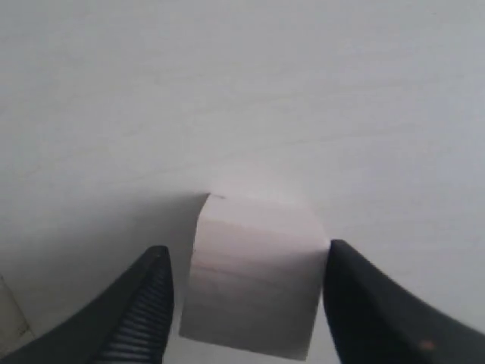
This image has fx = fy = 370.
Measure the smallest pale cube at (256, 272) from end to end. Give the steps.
Actual size ≈ 5.1 cm
Edge pixels: (242, 349), (269, 203)
Size in pixels = √((269 - 242)² + (349 - 203)²) = 148 px
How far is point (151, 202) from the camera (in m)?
0.150
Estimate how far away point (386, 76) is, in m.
0.141
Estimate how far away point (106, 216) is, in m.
0.152
